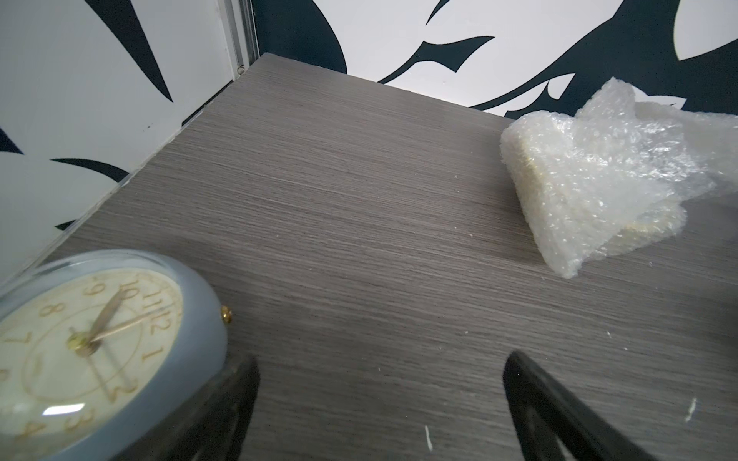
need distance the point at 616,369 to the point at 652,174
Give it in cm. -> 13.8 centimetres
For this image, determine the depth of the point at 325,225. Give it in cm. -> 20.3 centimetres
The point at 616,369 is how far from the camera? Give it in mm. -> 177 millimetres
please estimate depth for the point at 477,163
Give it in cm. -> 30.3 centimetres
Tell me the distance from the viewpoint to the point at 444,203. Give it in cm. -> 24.4 centimetres
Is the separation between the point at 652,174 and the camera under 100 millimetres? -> No
